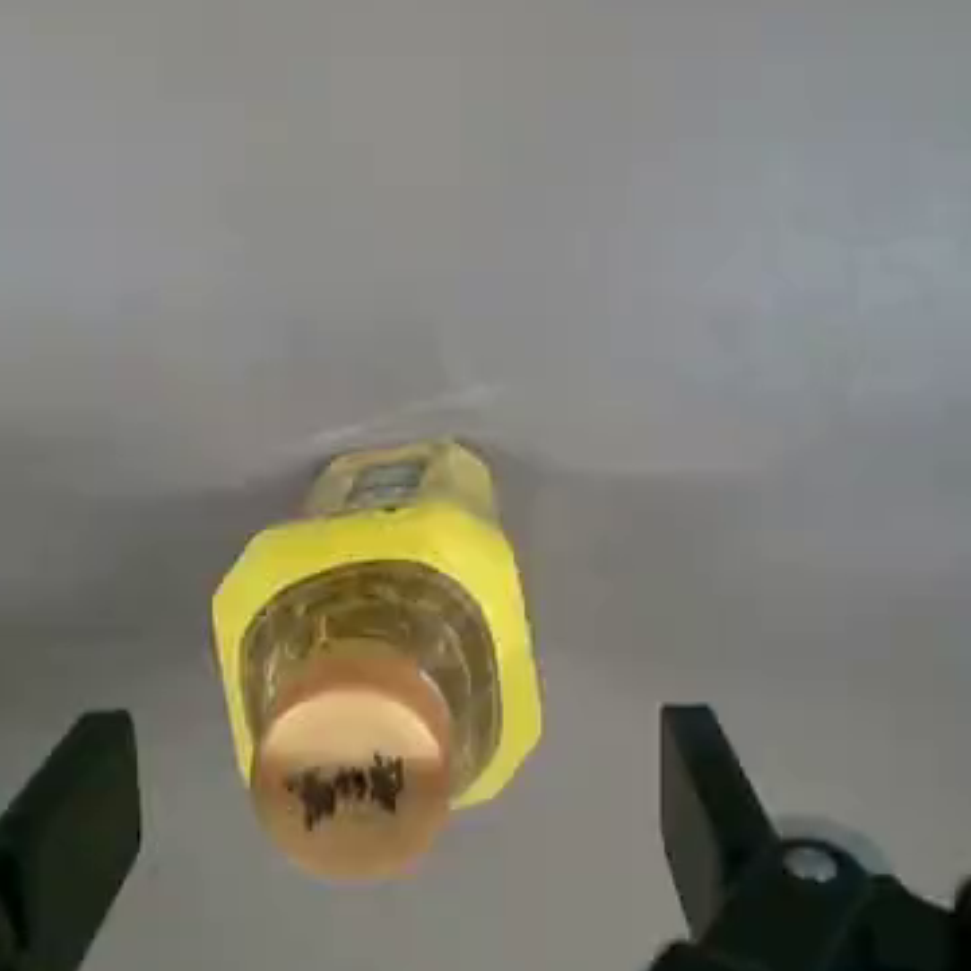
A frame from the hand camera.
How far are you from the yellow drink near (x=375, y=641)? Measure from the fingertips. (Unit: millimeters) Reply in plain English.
The yellow drink near (x=375, y=641) is located 13mm from the end effector's fingertips.
